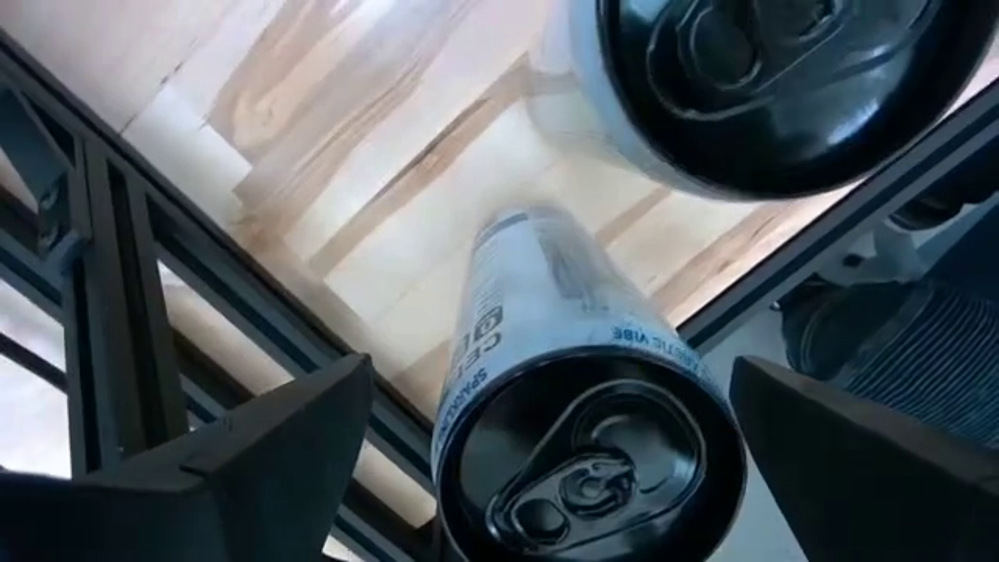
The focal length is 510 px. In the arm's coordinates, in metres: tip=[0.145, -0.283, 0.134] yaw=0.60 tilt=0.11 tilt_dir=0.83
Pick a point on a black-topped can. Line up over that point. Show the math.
Black-topped can: pixel (586, 467)
Where the gripper would land: (550, 374)
Gap right in the picture ≈ 0.002 m
Gap up in the picture ≈ -0.006 m
Picture right, in the arm's axes = (cos(yaw), sin(yaw)) = (cos(0.60), sin(0.60)) = (0.825, 0.565)
Picture up, in the arm's axes = (-sin(yaw), cos(yaw)) = (-0.565, 0.825)
Move = gap right · picture right + gap up · picture up = 0.002 · (0.825, 0.565) + (-0.006) · (-0.565, 0.825) = (0.005, -0.004) m
Goal = tip + move = (0.145, -0.283) + (0.005, -0.004) = (0.150, -0.287) m
Distance to move = √(0.005² + (-0.004)²) = 0.006 m
Lined up before moving (within 0.02 m)? 0.006 < 0.02, so yes
